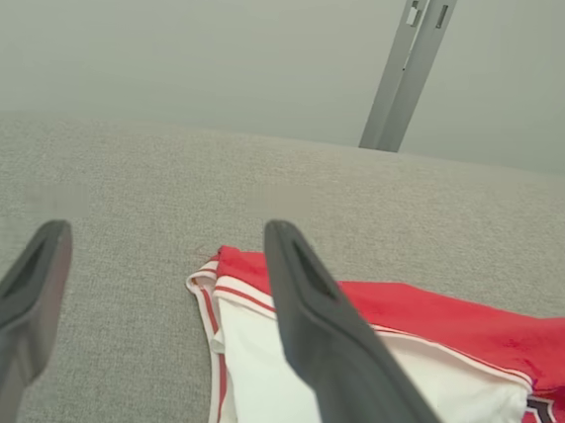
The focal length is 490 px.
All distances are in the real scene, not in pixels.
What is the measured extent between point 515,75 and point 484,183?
42.8 centimetres

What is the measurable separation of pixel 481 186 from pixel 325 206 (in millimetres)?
195

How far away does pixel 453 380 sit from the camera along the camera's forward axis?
0.854 feet

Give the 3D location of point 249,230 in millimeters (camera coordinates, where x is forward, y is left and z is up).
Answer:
(367, 24, -14)

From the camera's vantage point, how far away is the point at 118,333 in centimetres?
25.6

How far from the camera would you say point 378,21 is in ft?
2.652

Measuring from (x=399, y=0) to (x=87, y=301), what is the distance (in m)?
0.711

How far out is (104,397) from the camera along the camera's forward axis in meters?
0.226

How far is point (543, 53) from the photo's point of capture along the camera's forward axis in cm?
87.3

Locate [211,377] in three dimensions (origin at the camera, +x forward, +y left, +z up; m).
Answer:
(0.254, 0.037, -0.088)

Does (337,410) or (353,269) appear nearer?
(337,410)

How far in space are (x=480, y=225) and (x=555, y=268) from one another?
60 millimetres

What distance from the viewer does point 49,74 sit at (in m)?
0.751

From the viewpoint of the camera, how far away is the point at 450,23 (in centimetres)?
82.8

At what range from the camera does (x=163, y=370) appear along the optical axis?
24.8 cm

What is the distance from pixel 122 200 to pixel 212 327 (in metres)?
0.144

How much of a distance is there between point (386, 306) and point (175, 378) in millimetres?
132

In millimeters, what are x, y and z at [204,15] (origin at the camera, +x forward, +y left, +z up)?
(753, 121, 312)

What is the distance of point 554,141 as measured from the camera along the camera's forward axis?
3.146 feet

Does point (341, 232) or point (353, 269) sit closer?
point (353, 269)

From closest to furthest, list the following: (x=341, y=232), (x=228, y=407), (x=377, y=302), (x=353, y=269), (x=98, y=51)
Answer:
(x=228, y=407) → (x=377, y=302) → (x=353, y=269) → (x=341, y=232) → (x=98, y=51)

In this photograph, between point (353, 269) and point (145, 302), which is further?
point (353, 269)

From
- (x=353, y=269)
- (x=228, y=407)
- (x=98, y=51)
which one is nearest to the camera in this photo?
(x=228, y=407)
